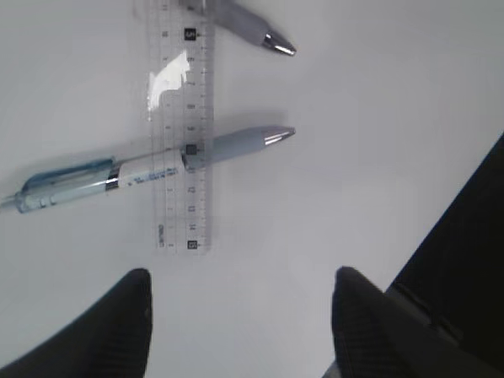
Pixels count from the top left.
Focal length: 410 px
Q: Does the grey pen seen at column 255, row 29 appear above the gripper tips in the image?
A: yes
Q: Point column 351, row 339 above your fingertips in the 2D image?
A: no
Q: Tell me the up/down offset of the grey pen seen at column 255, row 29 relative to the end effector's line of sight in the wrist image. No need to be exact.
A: 3 inches up
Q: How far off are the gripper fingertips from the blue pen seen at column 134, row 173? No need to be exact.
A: 4 inches
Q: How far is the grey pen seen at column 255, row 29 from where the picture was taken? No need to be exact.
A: 7 inches
